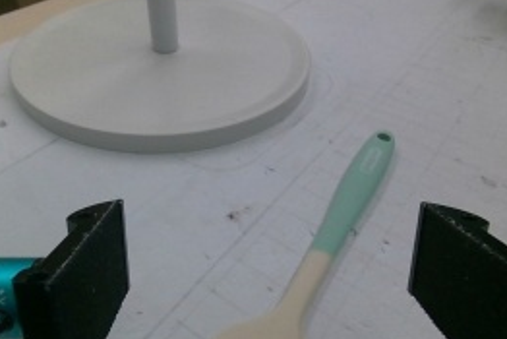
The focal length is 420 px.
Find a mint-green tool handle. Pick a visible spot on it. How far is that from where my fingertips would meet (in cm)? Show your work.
Where the fingertips would meet: pixel (264, 235), depth ≈ 11.4 cm
Mint-green tool handle: pixel (366, 171), depth ≈ 23.3 cm
Ahead = object depth - fingertip depth = 23.3 - 11.4 = 11.9 cm
Right of the fingertips ≈ 6.7 cm
Down from the fingertips ≈ -2.7 cm
Total distance = √(ahead² + right² + down²) = √(11.9² + 6.7² + (-2.7)²) = 13.9 cm
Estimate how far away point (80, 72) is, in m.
0.272
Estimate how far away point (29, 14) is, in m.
0.383
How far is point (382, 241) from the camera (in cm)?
20.0
